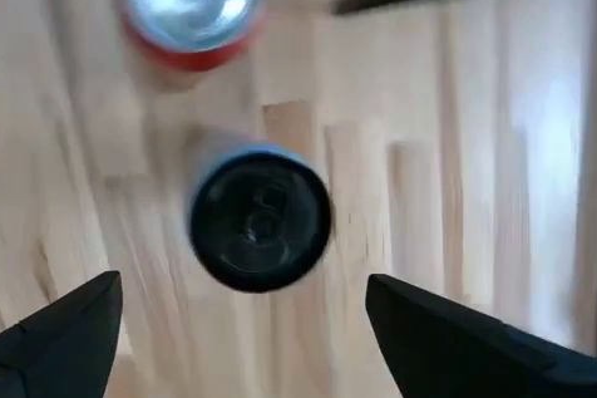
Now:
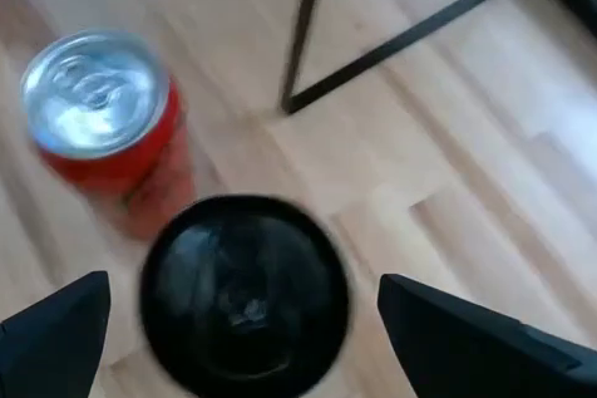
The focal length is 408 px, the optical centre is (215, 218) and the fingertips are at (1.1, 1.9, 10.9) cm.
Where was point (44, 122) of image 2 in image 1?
out of view
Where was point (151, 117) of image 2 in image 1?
[226, 35]
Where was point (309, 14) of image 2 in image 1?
out of view
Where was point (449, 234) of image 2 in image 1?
[405, 181]
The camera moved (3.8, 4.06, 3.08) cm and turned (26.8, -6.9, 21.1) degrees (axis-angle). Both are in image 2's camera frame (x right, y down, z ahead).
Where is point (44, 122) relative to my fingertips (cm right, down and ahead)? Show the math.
In image 1: out of view, so can't triangulate
Depth ≈ 14.8 cm
Right of the camera = (x - centre x) * depth / focal length = (44 - 215) * 14.8 / 408 = -6.2 cm
Down from the camera = (y - centre y) * depth / focal length = (122 - 218) * 14.8 / 408 = -3.5 cm
From the fingertips = (right, down, depth) - fingertips = (-6.2, -3.5, 14.8) - (1.1, 1.9, 10.9) = (-7.3, -5.4, 3.9) cm
Would the fingertips close on that exact spot? no
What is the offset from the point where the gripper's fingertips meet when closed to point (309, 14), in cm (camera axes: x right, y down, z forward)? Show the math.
In image 1: out of view, so can't triangulate
Depth ≈ 18.9 cm
Right of the camera = (x - centre x) * depth / focal length = (309 - 215) * 18.9 / 408 = 4.4 cm
Down from the camera = (y - centre y) * depth / focal length = (14 - 218) * 18.9 / 408 = -9.4 cm
From the fingertips = (right, down, depth) - fingertips = (4.4, -9.4, 18.9) - (1.1, 1.9, 10.9) = (3.3, -11.3, 8.0) cm
Would the fingertips close on that exact spot? no
